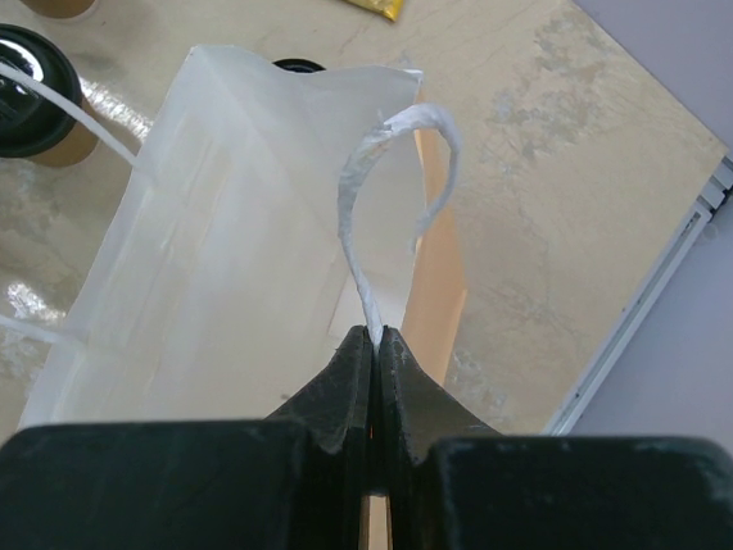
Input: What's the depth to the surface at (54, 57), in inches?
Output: 14 in
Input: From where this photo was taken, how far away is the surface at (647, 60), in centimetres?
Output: 53 cm
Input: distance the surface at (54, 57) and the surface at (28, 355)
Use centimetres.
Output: 24 cm
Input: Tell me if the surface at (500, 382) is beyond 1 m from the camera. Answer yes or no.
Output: no
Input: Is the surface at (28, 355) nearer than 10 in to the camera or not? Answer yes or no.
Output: no
